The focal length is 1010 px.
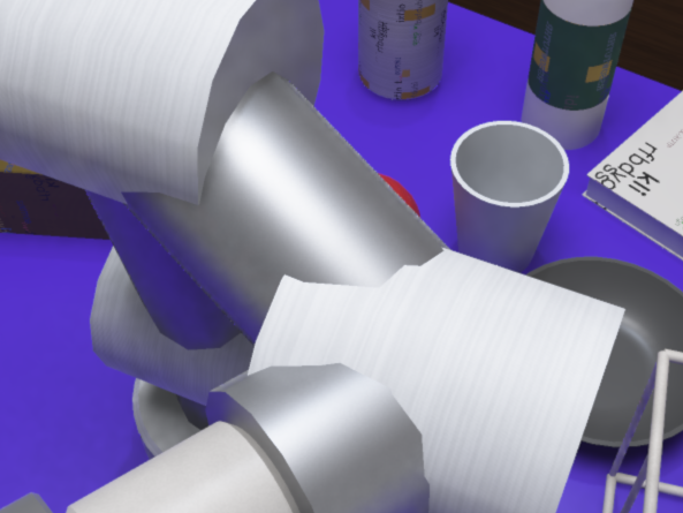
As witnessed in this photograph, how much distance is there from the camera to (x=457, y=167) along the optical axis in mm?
635

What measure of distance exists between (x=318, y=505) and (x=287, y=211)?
0.093 metres

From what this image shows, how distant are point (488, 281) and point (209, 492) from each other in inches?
4.29

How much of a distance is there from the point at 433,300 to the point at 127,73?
119 mm

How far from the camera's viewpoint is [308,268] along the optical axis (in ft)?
1.047

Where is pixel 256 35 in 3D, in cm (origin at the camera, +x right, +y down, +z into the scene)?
(-2.7, -7.1, 32.6)

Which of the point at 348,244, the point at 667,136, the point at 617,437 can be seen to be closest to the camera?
the point at 348,244

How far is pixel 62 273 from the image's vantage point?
0.679m

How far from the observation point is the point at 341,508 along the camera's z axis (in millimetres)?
290

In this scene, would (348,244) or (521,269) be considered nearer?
(348,244)

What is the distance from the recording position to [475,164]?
656 mm

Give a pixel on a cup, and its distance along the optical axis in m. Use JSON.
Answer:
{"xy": [507, 176], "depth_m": 0.669}

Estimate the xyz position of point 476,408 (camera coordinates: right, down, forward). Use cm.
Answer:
(4.0, 4.5, 29.7)

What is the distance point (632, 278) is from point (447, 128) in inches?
7.65

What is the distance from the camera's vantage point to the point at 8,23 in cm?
32.8

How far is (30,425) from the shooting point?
1.995ft

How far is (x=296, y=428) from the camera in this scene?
293mm
